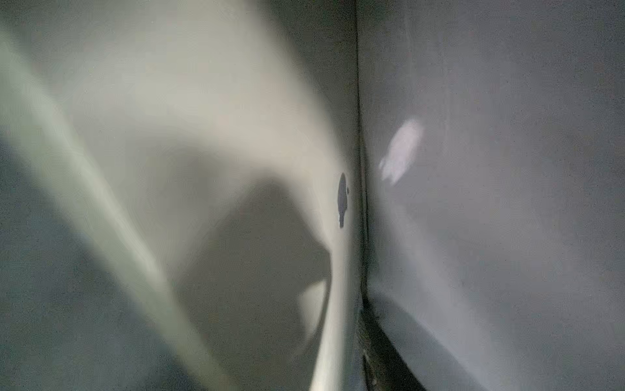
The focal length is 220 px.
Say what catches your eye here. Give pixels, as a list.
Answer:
- pale panel (237,118)

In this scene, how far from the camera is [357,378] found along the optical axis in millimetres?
144

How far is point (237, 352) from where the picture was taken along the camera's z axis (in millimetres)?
66

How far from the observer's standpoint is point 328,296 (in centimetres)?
11.5
